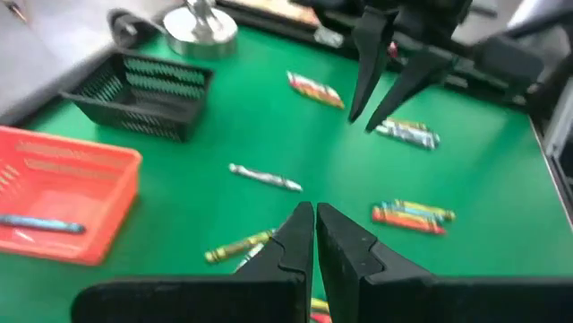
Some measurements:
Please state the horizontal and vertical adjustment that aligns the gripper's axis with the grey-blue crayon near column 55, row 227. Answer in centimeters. 24.2 cm left, 10.0 cm down
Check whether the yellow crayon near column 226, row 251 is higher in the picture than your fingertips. no
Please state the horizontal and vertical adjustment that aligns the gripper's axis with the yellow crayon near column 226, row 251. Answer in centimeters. 7.5 cm left, 13.0 cm down
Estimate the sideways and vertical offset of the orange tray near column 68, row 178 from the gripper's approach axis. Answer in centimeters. 26.0 cm left, 7.0 cm down
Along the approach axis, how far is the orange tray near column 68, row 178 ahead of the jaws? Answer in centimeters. 20.2 cm
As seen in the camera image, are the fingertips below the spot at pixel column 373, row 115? yes
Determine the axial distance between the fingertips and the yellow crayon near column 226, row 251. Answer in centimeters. 15.2 cm
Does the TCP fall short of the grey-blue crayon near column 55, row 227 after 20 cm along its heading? no
